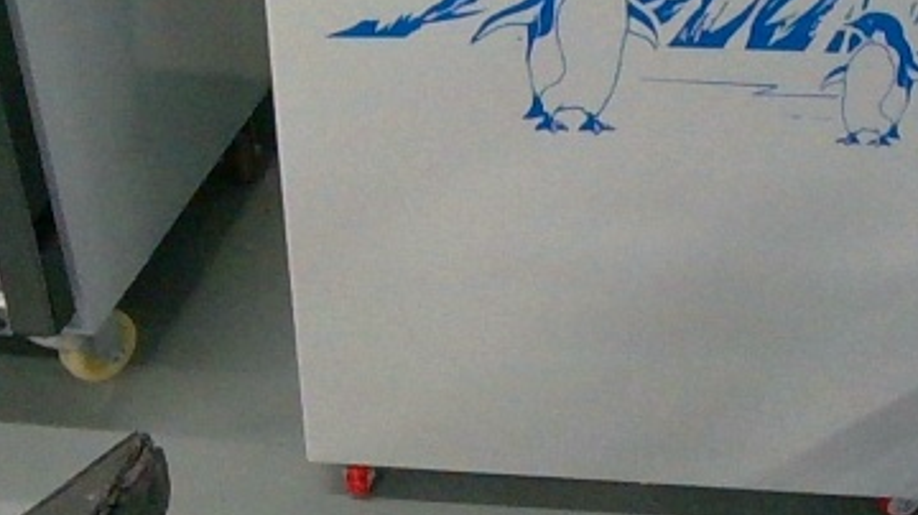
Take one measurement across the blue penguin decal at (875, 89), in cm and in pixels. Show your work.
True size ≈ 6.1 cm
Endpoints: (837, 38), (900, 122)
Size in the image = sqrt((900 - 837)^2 + (122 - 38)^2) = 105 px
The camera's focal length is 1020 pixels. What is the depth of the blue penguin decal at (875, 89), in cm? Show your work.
Distance from the camera = focal length * true size / size in the image = 1020 * 6.1 / 105 = 59.3 cm
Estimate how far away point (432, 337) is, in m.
0.684
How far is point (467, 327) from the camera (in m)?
0.680
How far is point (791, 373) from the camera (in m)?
0.667
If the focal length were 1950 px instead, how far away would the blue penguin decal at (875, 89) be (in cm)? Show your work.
Distance from the camera = focal length * true size / size in the image = 1950 * 6.1 / 105 = 113.3 cm
